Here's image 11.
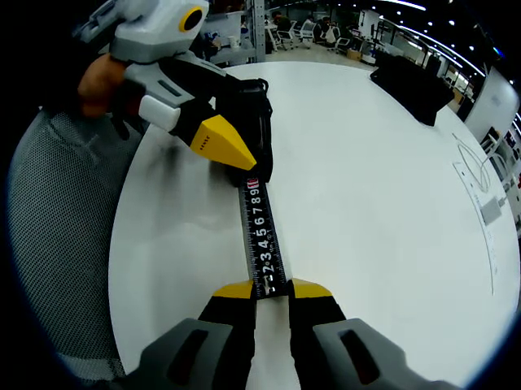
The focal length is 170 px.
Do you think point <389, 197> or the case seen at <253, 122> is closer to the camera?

case seen at <253, 122>

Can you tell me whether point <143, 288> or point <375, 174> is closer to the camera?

point <143, 288>

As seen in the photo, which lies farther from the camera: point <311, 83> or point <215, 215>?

point <311, 83>

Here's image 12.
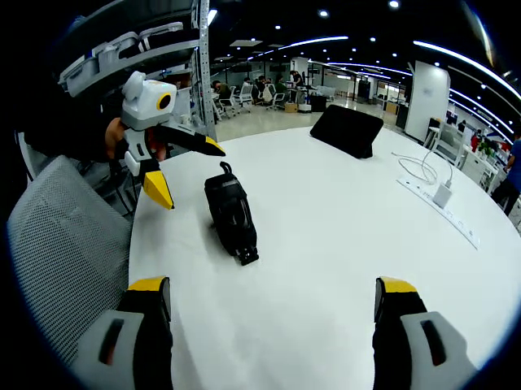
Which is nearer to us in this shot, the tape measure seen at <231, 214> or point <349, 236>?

tape measure seen at <231, 214>

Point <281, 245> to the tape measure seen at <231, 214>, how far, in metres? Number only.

0.084

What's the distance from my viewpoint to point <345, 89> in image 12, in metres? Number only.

4.856

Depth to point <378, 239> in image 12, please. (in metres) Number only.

0.217

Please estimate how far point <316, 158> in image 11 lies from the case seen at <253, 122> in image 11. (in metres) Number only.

0.092

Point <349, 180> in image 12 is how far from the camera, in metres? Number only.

0.342

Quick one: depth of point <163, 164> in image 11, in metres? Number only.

0.194

